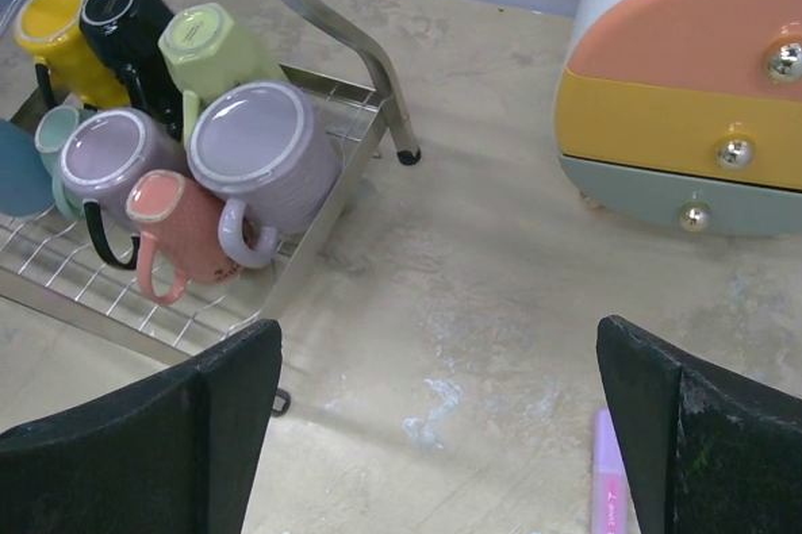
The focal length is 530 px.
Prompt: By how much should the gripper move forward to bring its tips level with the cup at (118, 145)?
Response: 25.3 centimetres

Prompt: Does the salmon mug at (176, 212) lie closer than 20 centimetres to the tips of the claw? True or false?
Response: false

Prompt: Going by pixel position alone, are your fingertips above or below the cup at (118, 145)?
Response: below

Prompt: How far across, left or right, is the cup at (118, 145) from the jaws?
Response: 25.1 centimetres to the left

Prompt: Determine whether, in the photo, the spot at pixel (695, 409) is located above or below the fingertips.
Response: below

